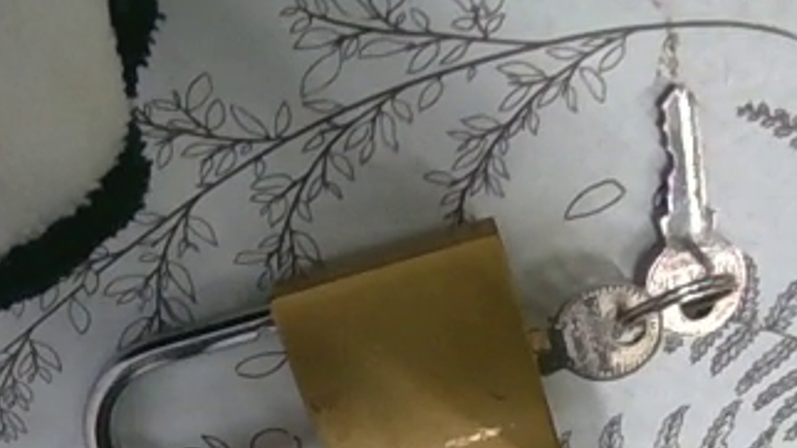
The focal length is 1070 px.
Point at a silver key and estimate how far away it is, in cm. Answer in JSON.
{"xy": [605, 337], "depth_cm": 15.2}
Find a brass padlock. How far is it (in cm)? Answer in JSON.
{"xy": [399, 325], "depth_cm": 14.0}
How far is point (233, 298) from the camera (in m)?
0.147
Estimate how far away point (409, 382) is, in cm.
14.3
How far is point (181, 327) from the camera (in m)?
0.148
